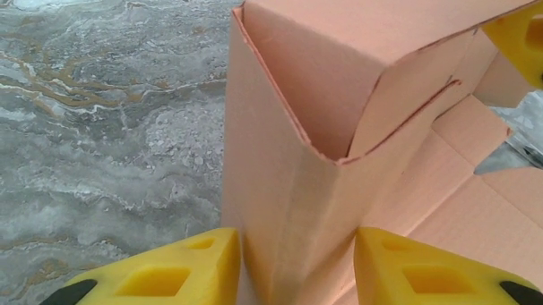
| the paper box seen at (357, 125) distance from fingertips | 52mm |
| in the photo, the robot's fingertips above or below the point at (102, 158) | below |
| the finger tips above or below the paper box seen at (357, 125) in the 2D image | below |
